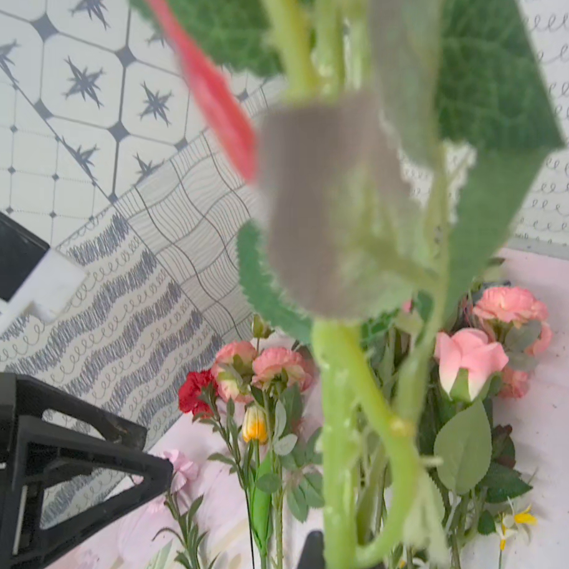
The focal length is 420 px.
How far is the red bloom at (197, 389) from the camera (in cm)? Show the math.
Real size ≈ 5.9 cm
Opposite edges: (197, 371), (197, 417)
Size in the image = 417 - 371 = 46 px
Depth = focal length · real size / size in the image = 420 · 5.9 / 46 = 53.9 cm
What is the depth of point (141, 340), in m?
0.59
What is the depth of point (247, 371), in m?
0.54
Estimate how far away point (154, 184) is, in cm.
55.1
